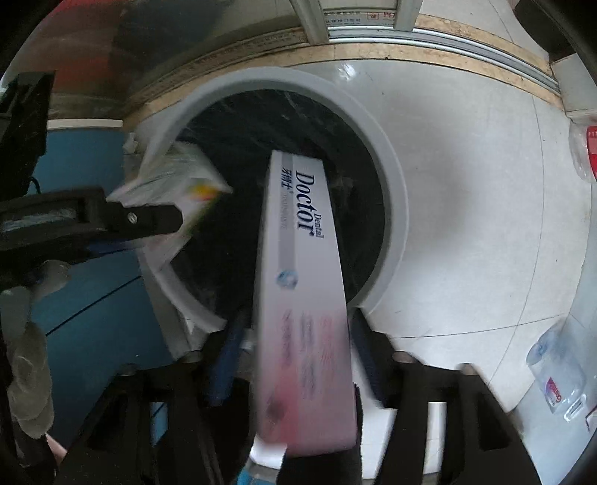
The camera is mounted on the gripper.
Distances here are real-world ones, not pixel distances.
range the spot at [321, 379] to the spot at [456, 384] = 5.5 cm
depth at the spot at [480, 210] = 30.5 cm
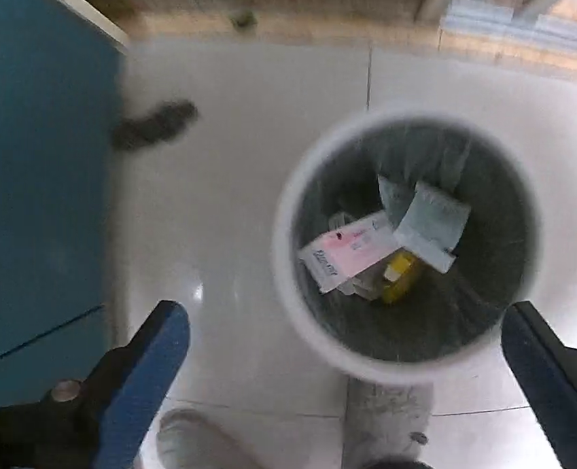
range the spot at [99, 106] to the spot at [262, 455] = 62.5 cm
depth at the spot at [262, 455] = 69.3 cm
